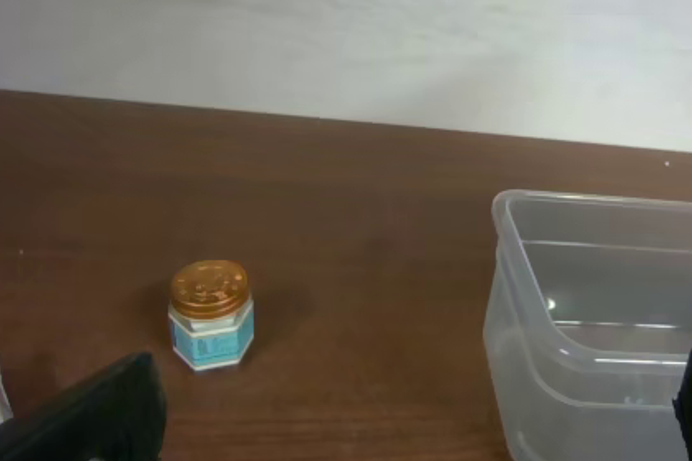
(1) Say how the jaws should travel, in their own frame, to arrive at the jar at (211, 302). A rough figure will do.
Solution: left 11 cm / down 10 cm / forward 15 cm
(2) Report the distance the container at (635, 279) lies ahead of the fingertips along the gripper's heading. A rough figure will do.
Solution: 22 cm
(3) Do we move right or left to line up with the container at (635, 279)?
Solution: right
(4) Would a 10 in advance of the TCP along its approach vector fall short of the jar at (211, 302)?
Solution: nope
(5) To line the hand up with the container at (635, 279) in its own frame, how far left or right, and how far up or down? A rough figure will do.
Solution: right 14 cm / down 13 cm
